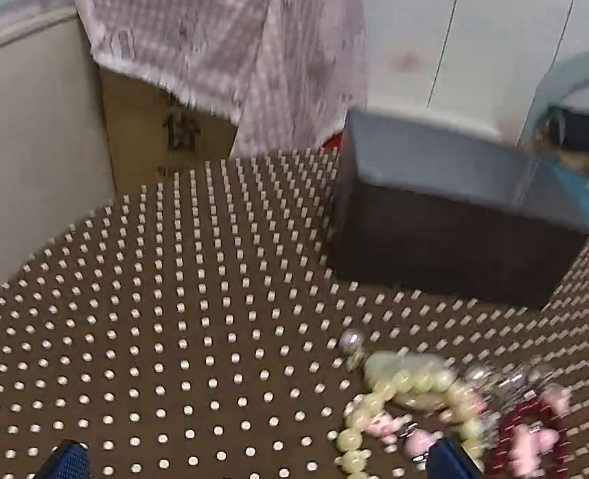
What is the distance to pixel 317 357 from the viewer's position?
7.68 inches

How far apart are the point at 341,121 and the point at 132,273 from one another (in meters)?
1.111

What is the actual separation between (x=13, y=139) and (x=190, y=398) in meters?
0.789

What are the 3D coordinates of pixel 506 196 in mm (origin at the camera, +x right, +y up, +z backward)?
(111, 27, -205)

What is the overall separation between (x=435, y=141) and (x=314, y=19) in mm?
798

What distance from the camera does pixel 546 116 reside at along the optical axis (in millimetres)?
1262

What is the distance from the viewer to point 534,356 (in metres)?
0.211

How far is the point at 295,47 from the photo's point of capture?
84.7 centimetres

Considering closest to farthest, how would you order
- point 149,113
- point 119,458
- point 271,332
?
point 119,458 < point 271,332 < point 149,113

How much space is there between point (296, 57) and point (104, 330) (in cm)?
80.6

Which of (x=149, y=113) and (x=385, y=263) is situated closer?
(x=385, y=263)

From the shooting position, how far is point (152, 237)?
253mm

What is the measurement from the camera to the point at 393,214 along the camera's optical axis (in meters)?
0.207

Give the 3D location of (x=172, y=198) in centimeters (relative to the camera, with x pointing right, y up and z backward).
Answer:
(-8.4, 3.0, -28.8)

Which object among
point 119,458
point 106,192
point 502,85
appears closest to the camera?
point 119,458

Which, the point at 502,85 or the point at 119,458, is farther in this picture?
the point at 502,85

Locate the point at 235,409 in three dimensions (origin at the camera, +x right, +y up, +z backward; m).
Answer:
(-0.025, -0.072, -0.169)

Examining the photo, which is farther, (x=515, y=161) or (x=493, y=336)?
(x=515, y=161)

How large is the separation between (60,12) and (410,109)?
1132 mm

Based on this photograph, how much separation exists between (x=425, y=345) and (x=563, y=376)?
9.0 centimetres

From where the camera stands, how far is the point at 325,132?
1196 mm

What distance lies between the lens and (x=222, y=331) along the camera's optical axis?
0.661 ft

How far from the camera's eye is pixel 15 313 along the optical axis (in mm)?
195
